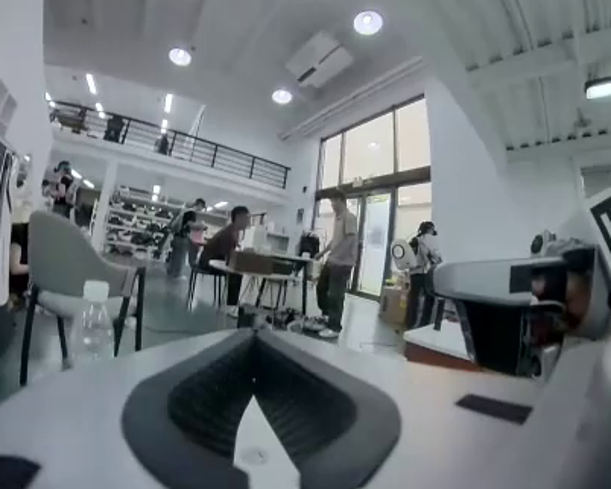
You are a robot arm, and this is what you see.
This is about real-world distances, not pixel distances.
straight-line distance the spot at pixel (110, 99) to the spot at pixel (199, 35)	273 cm
camera-to-spot at pixel (110, 99) distance	356 cm
closer: the spot at pixel (435, 252) or the spot at pixel (134, 75)	the spot at pixel (435, 252)
the spot at pixel (199, 35)/the spot at pixel (163, 81) farther from lens	the spot at pixel (163, 81)
estimated depth of the spot at pixel (218, 163)	571 cm
range to the spot at pixel (345, 59)	420 cm
Distance (the spot at pixel (435, 252), the spot at pixel (134, 75))	680 cm
